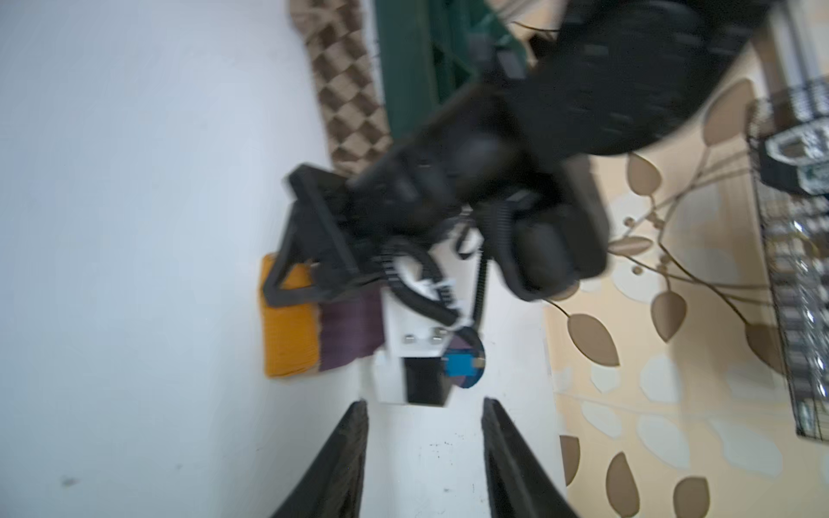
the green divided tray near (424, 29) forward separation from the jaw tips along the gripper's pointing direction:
300mm.
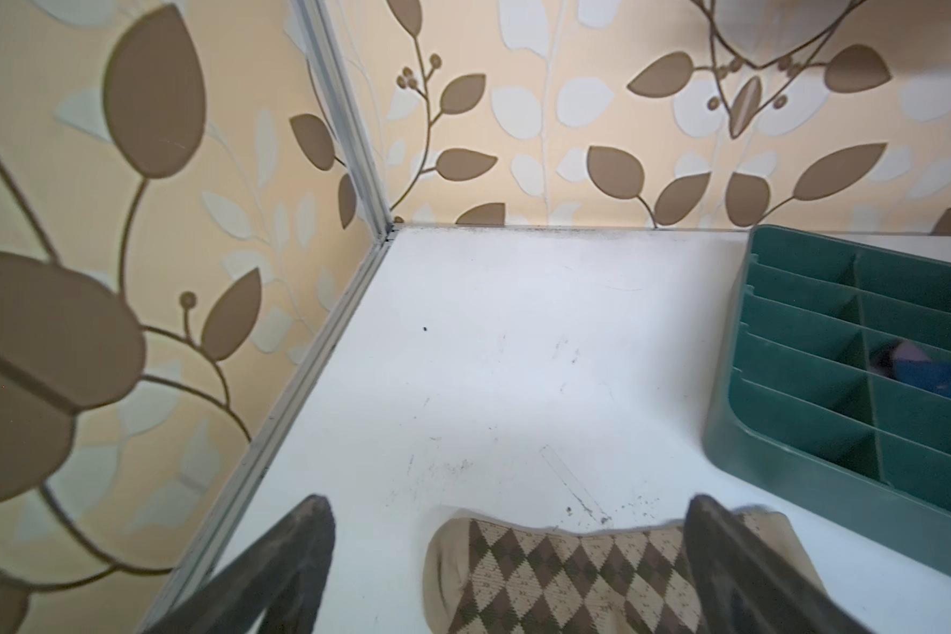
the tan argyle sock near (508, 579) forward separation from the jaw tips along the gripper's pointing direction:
108mm.
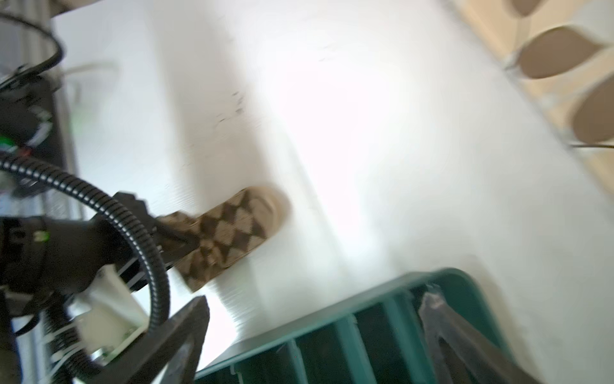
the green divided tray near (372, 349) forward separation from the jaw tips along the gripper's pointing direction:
90mm.
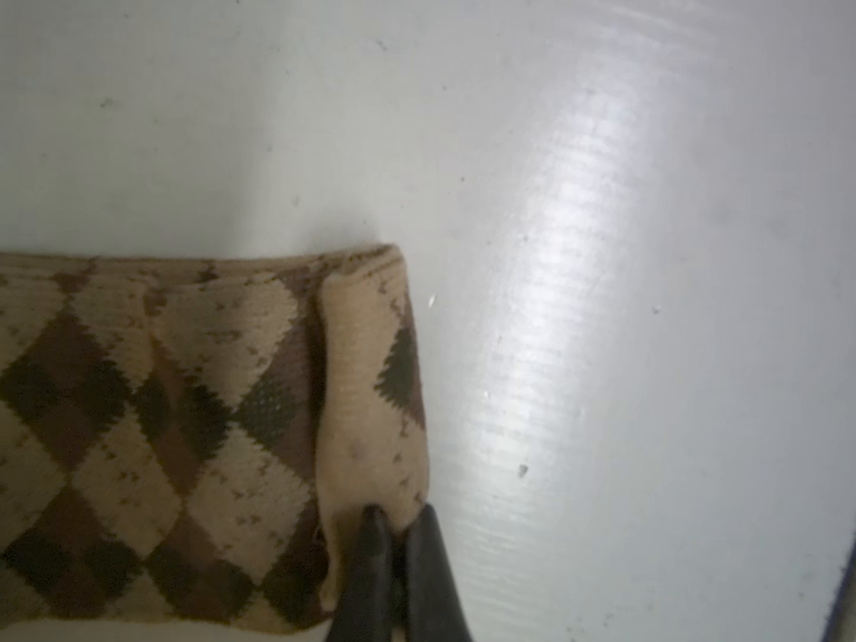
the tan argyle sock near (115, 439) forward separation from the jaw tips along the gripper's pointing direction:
12mm.
